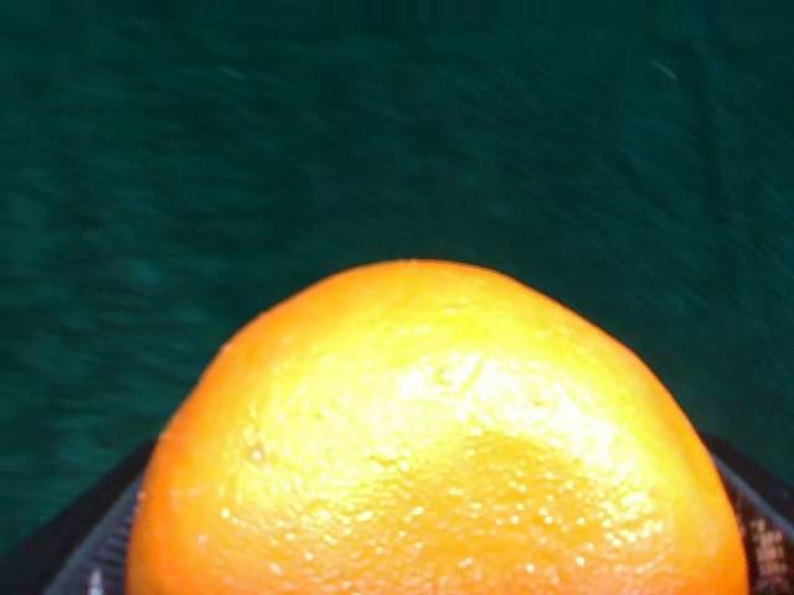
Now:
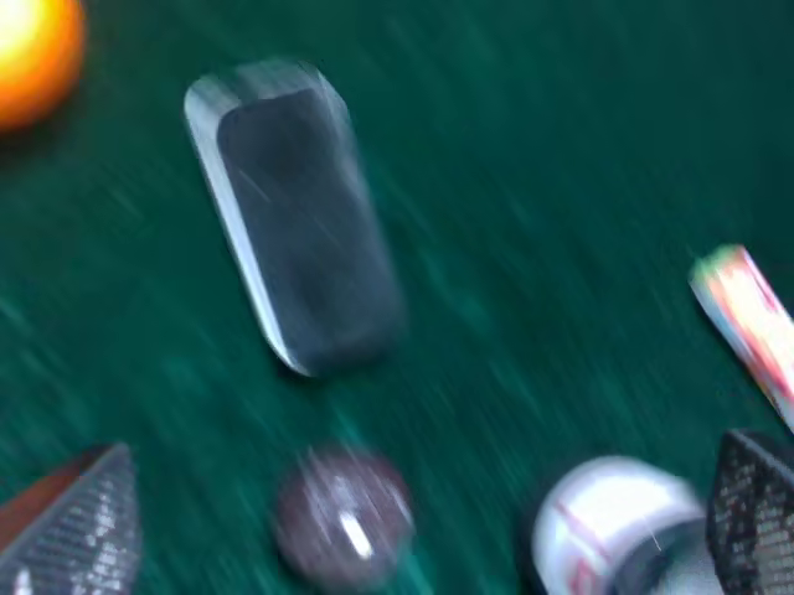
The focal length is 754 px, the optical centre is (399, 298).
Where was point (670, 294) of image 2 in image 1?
out of view
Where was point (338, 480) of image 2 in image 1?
out of view
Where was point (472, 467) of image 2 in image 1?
out of view
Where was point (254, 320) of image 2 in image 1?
out of view
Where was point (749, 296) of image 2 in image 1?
out of view
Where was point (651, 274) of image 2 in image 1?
out of view
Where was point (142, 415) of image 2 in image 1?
out of view
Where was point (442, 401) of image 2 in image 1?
out of view
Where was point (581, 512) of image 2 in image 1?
out of view
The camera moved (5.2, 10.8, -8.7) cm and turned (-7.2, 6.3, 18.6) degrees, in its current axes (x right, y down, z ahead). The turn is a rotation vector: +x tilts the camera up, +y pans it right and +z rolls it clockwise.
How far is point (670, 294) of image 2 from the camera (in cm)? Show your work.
Same point in image 1: out of view, so can't triangulate
Depth ≈ 39.2 cm
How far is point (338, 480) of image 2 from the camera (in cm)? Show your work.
Same point in image 1: out of view, so can't triangulate
Depth ≈ 31.1 cm
